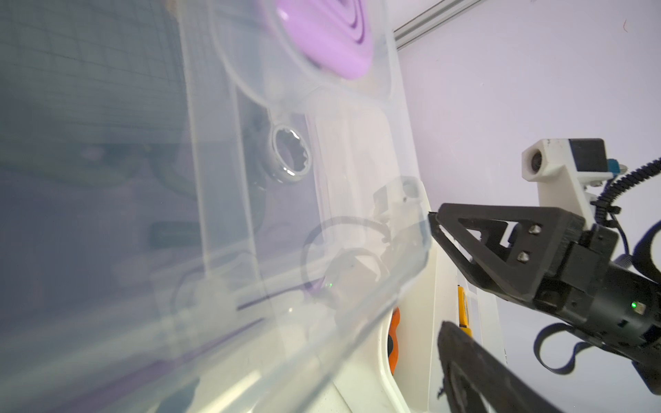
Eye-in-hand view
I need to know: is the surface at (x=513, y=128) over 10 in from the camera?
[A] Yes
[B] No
A
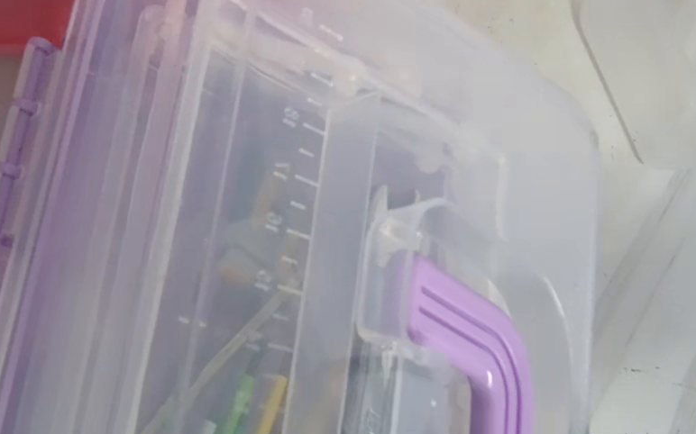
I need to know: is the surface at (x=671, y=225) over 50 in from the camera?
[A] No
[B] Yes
A
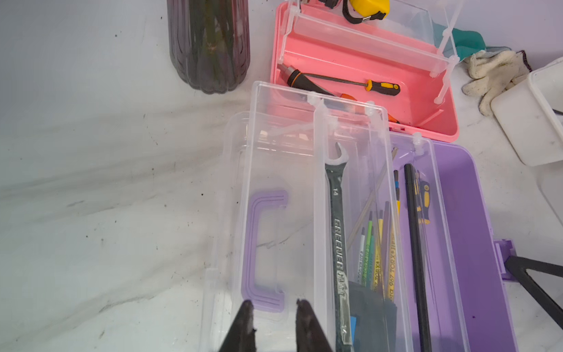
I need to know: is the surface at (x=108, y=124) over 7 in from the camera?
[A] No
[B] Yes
B
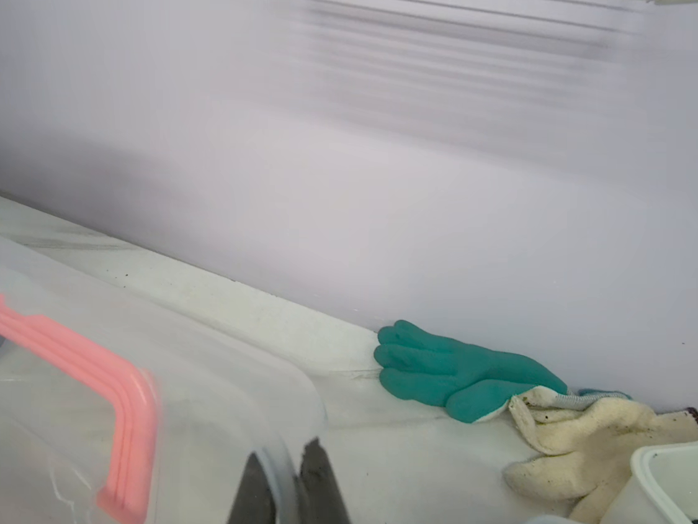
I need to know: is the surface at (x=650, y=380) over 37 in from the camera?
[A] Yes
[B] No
B
